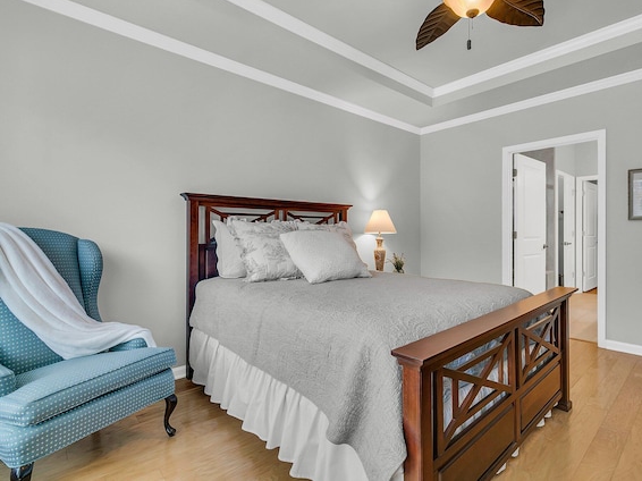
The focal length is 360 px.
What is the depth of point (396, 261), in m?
4.092
